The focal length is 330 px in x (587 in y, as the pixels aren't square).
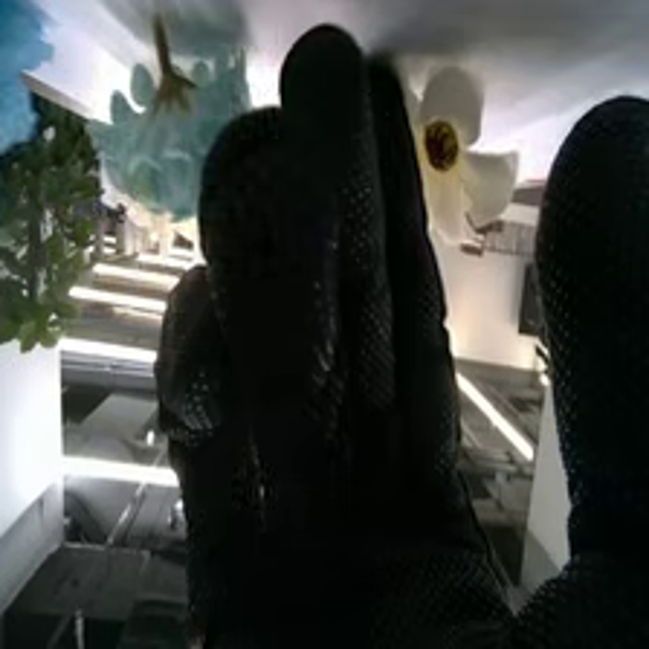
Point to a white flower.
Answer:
(479, 166)

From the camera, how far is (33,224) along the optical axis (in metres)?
2.015

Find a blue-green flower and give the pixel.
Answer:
[152, 152]

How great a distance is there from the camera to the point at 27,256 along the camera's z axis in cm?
203.6
